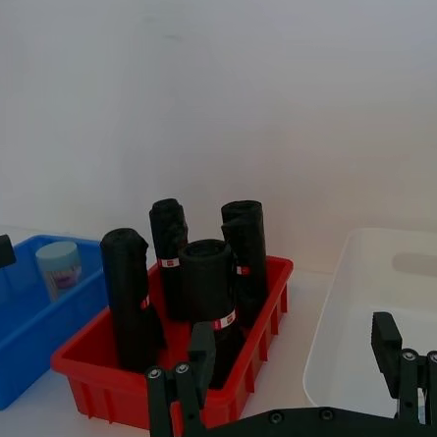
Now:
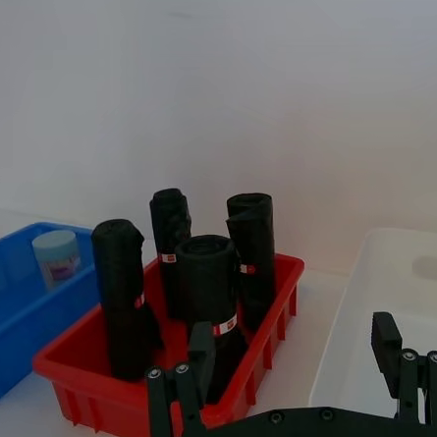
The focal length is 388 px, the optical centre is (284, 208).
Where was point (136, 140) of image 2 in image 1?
[130, 154]
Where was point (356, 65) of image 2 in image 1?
[335, 81]
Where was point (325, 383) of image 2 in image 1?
[315, 366]
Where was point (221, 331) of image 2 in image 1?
[222, 325]
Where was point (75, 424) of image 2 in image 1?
[89, 417]
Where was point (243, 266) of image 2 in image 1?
[238, 268]
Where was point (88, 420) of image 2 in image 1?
[102, 412]
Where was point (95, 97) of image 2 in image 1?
[90, 114]
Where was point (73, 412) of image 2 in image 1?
[88, 406]
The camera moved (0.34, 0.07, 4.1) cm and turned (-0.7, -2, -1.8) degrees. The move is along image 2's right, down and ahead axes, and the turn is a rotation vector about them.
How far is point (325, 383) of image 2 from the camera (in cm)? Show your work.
In image 1: (315, 366)
Lens distortion: small
Corrected for the turn = (315, 366) rotated by (0.7, 2, 1.8) degrees = (324, 362)
Parallax in y = 362 - 383 = -21 px
Pixels from centre = 362 - 208 = 154 px
Depth = (focal length · move down - pixels from centre · move ahead) / parallax = (388 · 0.07 - 154 · 4.1) / (-21) = (27.16 - 631.4) / (-21) = -604.24 / (-21) = 28.8 cm
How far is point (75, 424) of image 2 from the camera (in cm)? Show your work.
In image 1: (89, 417)
Lens distortion: small
Corrected for the turn = (89, 417) rotated by (0.7, 2, 1.8) degrees = (101, 402)
Parallax in x = 101 - 75 = 26 px
Pixels from centre = 101 - 284 = -183 px
Depth = (focal length · move right - pixels from centre · move ahead) / parallax = (388 · 0.34 - (-183) · 4.1) / 26 = (131.92 - (-750.3)) / 26 = 882.22 / 26 = 33.9 cm
